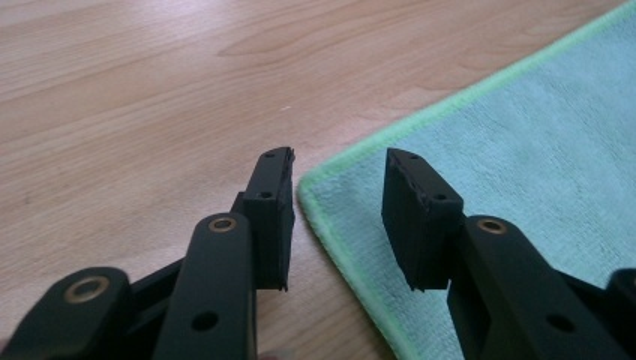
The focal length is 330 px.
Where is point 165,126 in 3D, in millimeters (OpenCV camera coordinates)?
(-57, -20, 121)

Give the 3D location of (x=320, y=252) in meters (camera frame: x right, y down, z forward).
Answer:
(0.001, 0.025, 0.110)

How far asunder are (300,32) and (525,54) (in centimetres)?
12.0

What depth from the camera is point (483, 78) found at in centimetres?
15.8

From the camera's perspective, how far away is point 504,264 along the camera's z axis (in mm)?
60

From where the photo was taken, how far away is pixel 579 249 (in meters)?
0.128

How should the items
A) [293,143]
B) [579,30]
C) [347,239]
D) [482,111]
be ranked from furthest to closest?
[579,30], [482,111], [293,143], [347,239]

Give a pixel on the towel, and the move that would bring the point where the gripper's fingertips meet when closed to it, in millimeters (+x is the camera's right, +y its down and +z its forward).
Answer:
[525, 141], offset (89, -13, 39)

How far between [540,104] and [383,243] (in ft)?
0.390

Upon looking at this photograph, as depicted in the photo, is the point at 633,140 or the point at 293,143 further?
the point at 633,140

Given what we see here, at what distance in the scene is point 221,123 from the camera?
125mm

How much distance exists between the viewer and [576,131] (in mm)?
154

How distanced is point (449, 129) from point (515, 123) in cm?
3.5

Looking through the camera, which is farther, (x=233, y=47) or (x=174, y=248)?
(x=233, y=47)

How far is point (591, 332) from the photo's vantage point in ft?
0.157

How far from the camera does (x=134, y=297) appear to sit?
0.204ft

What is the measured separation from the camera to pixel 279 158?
9.4 cm

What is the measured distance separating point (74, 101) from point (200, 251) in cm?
9.6
